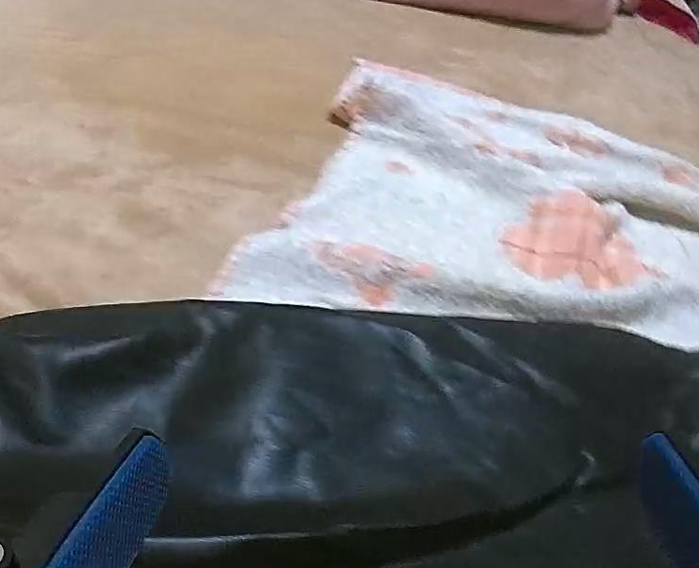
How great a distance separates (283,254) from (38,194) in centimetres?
17.6

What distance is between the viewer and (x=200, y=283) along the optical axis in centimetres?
31.2

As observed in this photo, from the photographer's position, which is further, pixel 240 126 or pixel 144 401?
pixel 240 126

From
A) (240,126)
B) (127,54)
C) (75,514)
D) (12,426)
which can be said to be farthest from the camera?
(127,54)

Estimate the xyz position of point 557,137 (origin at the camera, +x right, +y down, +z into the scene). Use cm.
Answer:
(20.0, -14.3, 52.1)

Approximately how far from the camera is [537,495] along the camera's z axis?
230 millimetres

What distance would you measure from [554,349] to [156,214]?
25.2cm

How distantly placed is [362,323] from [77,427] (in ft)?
0.482

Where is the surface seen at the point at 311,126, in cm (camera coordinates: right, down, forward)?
(-3.3, -13.0, 46.4)

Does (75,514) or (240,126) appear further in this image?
(240,126)

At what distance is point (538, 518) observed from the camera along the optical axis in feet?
0.725

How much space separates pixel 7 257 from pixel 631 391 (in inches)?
14.22

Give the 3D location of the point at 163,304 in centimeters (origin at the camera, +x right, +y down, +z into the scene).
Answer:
(-9.0, 1.0, 27.0)

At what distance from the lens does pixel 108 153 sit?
388mm

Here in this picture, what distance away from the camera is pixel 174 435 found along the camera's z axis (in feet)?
0.714

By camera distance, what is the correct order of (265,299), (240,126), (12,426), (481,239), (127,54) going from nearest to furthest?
(12,426), (265,299), (481,239), (240,126), (127,54)

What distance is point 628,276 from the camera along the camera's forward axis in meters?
0.382

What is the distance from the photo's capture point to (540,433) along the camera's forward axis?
25.6 cm

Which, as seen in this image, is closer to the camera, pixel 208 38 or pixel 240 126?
pixel 240 126

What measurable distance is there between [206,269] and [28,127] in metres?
0.224

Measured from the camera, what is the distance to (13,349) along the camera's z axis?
22.7 centimetres

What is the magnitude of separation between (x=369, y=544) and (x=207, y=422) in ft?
0.263

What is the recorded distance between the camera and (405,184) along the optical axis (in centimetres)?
41.3
